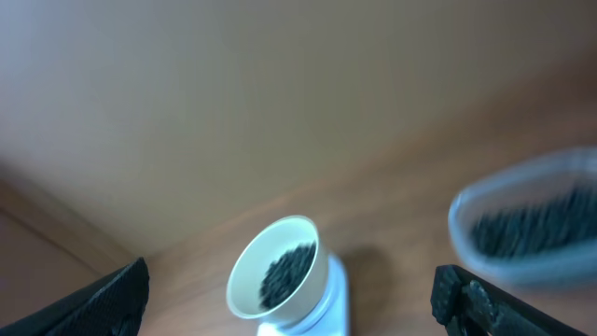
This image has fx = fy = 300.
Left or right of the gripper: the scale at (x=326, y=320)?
right
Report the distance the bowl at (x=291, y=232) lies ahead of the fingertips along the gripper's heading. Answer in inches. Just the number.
13.8
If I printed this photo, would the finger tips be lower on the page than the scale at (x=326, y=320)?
no
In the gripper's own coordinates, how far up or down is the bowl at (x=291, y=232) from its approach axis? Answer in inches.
down by 9.6
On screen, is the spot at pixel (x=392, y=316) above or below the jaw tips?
below
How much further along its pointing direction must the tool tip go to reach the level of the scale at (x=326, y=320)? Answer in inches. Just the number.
8.6
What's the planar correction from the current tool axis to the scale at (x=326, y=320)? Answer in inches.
right by 1.7, down by 11.6
